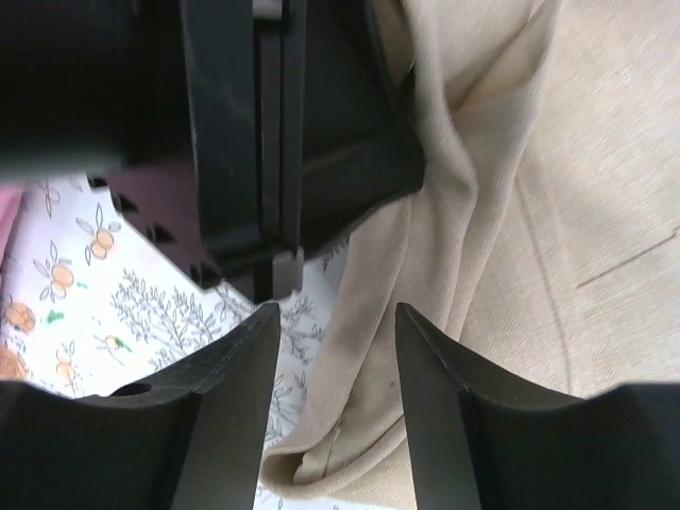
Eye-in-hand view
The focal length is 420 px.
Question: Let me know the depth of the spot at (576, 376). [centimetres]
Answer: ~15 centimetres.

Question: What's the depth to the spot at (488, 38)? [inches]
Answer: ~4 inches.

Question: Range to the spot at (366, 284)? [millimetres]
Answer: ~137 millimetres.

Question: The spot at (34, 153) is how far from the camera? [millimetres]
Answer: ~58 millimetres.

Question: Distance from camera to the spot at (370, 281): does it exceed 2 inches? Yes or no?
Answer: Yes.

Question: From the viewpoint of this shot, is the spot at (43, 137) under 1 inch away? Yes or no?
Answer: No.

